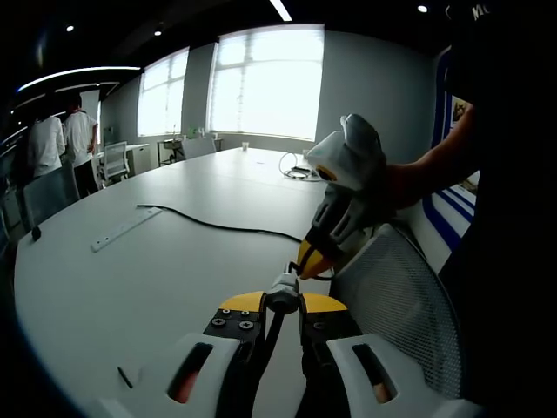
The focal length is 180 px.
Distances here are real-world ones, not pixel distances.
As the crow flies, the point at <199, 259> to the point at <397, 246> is 396 millimetres.
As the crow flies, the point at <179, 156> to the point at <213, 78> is 1489 millimetres.
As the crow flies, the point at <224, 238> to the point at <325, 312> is 421 millimetres.
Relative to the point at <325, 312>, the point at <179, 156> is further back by 2750 millimetres.
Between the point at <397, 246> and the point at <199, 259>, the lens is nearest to the point at <397, 246>.
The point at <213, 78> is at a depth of 2342 millimetres.
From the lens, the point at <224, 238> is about 465 millimetres away.
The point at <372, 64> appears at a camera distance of 1558 millimetres.
